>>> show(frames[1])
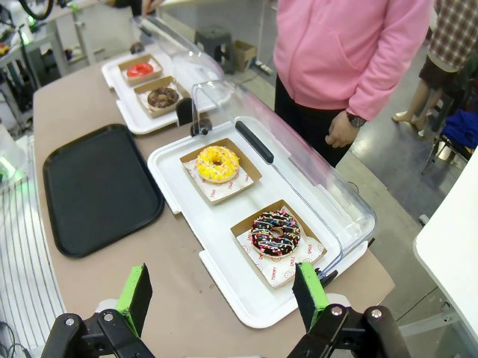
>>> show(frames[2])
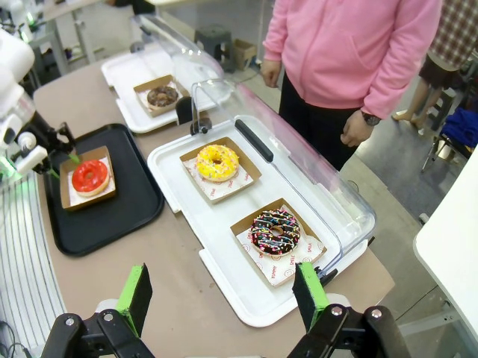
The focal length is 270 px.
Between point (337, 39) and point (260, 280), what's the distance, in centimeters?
57.8

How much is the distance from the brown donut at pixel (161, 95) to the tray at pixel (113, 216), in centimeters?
38.6

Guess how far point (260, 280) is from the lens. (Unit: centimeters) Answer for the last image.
46.7

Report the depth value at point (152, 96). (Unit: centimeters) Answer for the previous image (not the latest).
73.4

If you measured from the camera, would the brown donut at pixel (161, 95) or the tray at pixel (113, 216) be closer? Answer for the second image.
tray

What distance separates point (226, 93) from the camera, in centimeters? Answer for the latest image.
53.8

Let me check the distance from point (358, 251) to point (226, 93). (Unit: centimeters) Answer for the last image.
41.9

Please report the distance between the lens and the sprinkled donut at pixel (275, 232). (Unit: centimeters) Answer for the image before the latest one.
49.2

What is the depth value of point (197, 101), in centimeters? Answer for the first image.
62.0

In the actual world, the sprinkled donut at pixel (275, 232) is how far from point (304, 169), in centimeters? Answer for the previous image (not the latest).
13.3

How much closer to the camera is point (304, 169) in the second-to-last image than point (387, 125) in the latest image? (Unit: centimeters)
177.0

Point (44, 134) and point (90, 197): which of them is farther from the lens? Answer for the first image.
point (44, 134)

